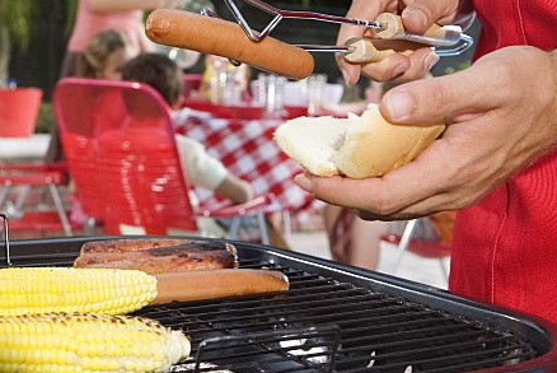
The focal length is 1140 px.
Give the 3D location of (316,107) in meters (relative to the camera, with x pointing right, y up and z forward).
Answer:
(0.21, 0.44, 6.50)

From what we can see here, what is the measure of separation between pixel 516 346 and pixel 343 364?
25 centimetres

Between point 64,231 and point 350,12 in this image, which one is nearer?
point 350,12

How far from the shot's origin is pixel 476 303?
1765mm

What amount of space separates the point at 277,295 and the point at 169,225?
137 inches

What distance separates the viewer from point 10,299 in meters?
1.71

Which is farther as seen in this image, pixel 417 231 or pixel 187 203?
pixel 417 231

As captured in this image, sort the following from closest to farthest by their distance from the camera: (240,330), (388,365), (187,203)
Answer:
1. (388,365)
2. (240,330)
3. (187,203)

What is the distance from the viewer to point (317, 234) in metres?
9.96

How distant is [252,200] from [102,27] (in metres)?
1.75

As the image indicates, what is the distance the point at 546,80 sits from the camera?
1420 mm

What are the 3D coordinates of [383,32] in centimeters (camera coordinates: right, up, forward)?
(15, 23, 171)

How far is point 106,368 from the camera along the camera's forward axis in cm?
140

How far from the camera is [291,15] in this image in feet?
4.82

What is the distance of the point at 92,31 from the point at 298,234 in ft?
11.2

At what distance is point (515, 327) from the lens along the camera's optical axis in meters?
1.64

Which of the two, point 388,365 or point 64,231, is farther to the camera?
point 64,231

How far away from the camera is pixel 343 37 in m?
1.86

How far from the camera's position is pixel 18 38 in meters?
16.1

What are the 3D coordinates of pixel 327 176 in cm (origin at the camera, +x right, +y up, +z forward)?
(7, 1, 158)

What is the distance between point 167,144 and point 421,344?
370 centimetres

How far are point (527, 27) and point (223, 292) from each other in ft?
2.09

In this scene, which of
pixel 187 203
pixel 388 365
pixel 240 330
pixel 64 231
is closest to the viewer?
pixel 388 365
